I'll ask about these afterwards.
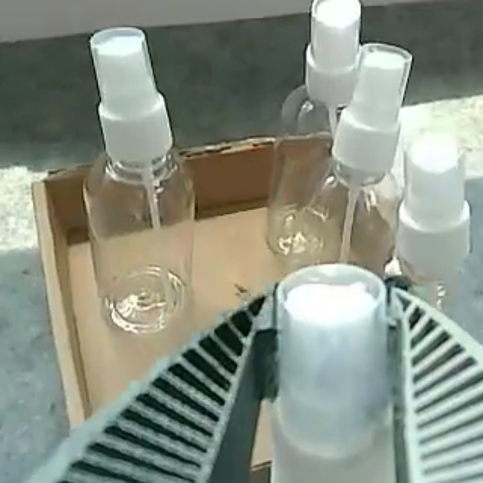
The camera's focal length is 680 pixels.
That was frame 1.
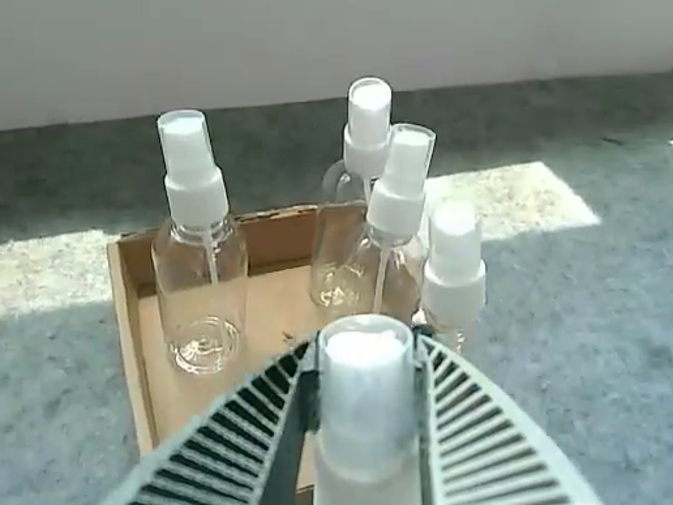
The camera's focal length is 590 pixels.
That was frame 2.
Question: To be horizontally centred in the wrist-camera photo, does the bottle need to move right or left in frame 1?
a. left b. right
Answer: b

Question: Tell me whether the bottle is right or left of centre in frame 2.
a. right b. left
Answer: b

